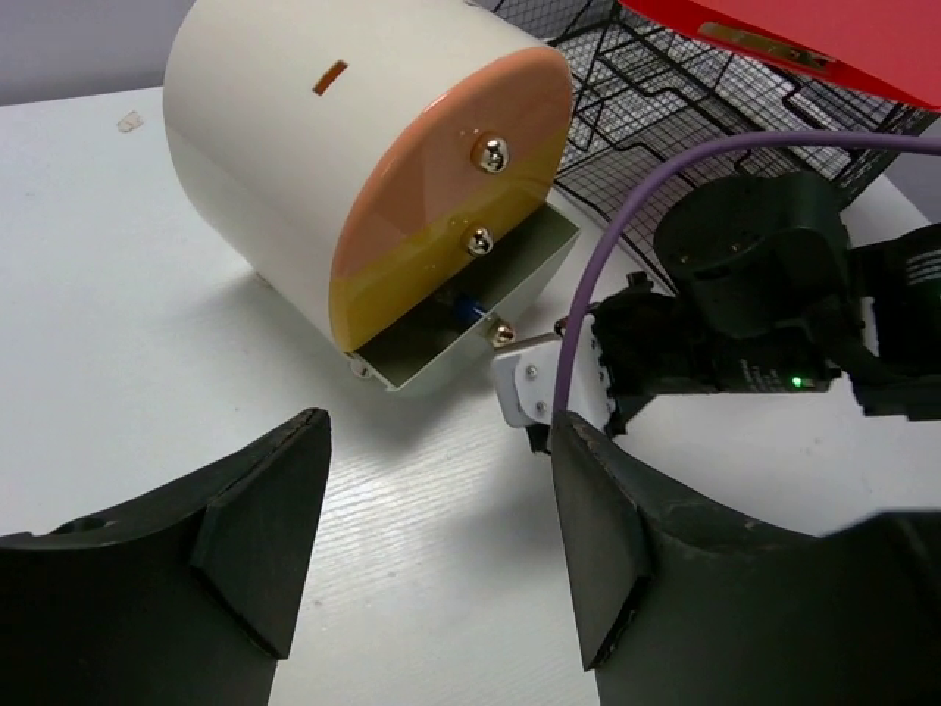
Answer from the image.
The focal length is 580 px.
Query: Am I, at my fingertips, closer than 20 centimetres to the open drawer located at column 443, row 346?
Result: No.
